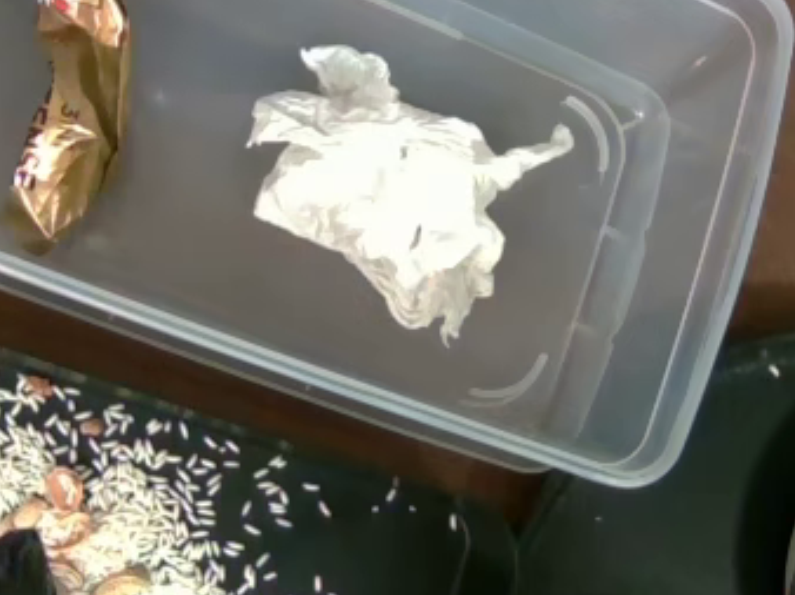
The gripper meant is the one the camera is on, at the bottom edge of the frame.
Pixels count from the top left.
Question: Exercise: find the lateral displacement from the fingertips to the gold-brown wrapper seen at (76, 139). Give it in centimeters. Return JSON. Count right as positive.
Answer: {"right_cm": -13.5}

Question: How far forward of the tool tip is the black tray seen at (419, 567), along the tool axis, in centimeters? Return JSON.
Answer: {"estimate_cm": 17.2}

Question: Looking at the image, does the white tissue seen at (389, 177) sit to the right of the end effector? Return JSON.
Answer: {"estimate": false}

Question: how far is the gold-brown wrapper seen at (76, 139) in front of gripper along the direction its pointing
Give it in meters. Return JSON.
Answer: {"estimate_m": 0.216}

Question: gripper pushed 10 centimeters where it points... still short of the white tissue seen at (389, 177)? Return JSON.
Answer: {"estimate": true}

